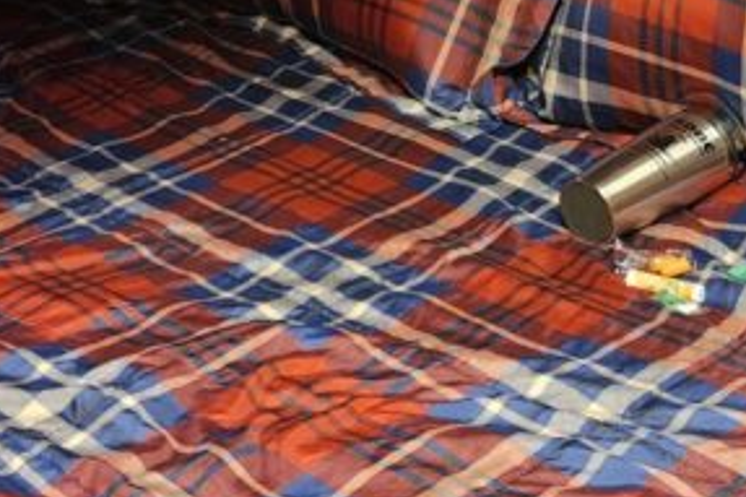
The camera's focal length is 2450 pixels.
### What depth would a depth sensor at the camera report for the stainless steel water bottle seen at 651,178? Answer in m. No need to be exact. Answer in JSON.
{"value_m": 2.4}

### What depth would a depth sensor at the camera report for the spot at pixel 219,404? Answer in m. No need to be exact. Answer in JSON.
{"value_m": 2.1}

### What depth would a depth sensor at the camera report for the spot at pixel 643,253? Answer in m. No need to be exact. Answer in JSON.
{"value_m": 2.3}

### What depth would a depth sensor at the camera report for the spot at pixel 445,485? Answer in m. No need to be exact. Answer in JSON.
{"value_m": 2.0}

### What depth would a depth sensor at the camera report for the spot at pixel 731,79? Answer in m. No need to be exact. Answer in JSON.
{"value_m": 2.4}

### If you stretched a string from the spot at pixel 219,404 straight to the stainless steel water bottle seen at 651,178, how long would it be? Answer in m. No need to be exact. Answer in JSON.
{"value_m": 0.5}

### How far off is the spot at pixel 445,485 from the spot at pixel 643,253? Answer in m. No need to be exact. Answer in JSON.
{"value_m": 0.4}

